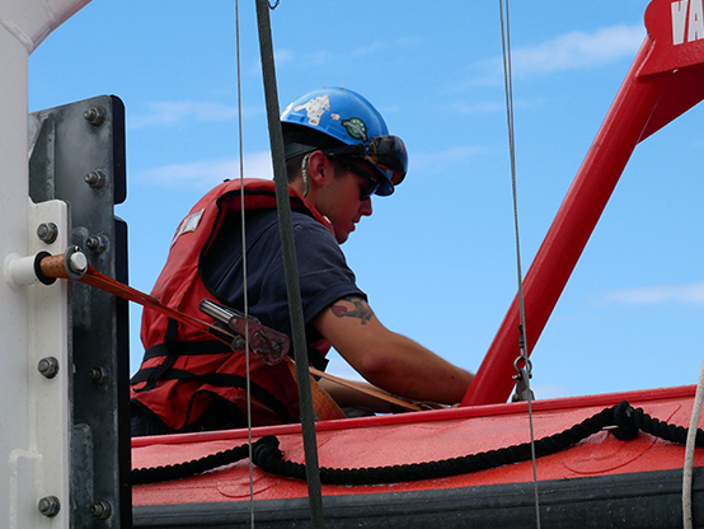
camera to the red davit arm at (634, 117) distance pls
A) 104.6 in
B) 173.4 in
B) 173.4 in
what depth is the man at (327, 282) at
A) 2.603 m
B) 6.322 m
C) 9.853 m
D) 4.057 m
D) 4.057 m
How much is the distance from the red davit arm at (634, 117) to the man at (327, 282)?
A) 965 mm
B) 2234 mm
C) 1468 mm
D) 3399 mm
A) 965 mm
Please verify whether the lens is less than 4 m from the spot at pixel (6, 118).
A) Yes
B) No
A) Yes
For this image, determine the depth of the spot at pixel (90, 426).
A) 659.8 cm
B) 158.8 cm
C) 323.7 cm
C) 323.7 cm
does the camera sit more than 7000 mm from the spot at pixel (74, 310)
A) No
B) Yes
A) No
